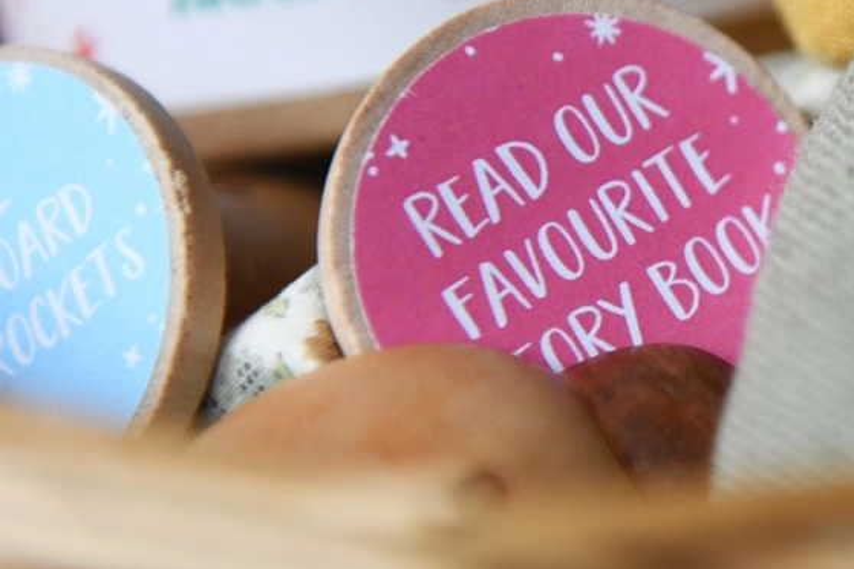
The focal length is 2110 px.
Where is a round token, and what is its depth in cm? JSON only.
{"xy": [559, 185], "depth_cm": 15.8}
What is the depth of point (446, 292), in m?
0.16
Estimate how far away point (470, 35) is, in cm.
16.0
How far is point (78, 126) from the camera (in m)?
0.16
